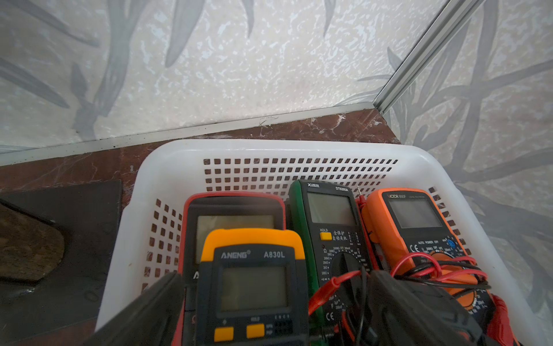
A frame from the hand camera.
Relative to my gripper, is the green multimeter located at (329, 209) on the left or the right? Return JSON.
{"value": "right"}
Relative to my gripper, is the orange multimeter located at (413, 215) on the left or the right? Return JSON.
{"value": "right"}
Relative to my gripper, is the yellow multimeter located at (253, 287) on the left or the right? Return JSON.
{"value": "left"}
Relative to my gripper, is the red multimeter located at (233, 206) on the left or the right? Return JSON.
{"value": "left"}
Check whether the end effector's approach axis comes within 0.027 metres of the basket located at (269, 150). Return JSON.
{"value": true}
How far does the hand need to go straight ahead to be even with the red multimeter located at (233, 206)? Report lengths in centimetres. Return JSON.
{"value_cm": 7.0}
